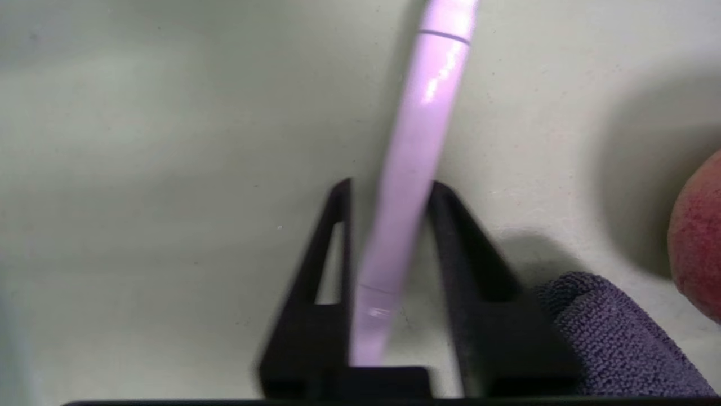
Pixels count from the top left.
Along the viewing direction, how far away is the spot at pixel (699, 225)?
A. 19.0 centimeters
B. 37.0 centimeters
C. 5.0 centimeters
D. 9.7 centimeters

D

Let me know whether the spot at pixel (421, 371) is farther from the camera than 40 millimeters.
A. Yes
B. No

A

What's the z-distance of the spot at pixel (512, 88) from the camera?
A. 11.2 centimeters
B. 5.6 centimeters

A

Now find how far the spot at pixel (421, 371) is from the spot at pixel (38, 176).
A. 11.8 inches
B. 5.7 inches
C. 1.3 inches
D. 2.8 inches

B

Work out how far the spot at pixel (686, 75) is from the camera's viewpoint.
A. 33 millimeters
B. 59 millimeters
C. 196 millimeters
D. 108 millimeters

D

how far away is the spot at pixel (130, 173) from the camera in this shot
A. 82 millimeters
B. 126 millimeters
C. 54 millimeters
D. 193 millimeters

B

